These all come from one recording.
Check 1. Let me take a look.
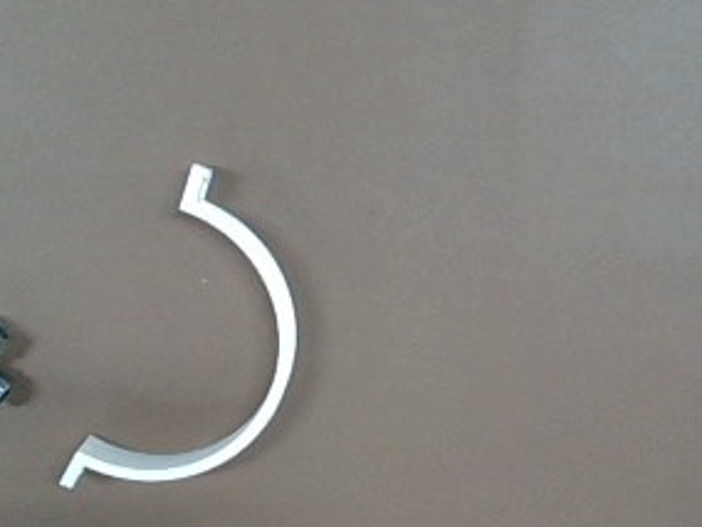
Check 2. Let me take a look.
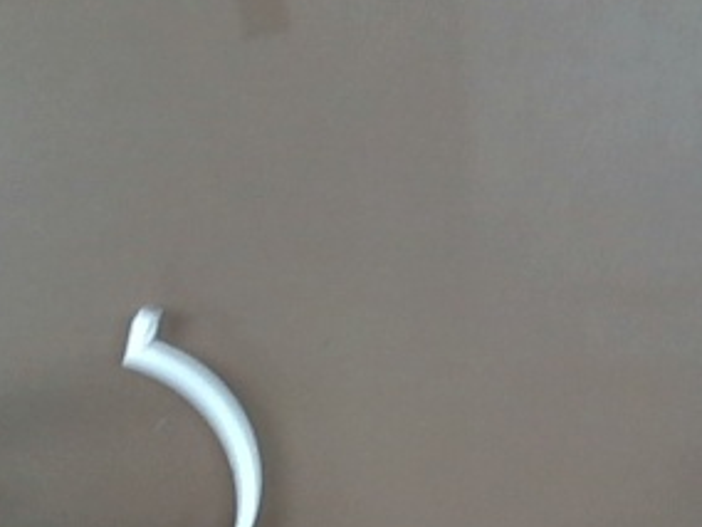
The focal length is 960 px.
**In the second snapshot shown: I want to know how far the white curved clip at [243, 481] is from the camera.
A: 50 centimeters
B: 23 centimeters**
A

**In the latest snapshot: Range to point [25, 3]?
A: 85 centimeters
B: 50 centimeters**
B

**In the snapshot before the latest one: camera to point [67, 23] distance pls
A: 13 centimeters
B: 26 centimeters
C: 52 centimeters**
C

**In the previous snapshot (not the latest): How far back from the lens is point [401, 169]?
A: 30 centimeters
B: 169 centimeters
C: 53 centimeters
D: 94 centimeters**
C

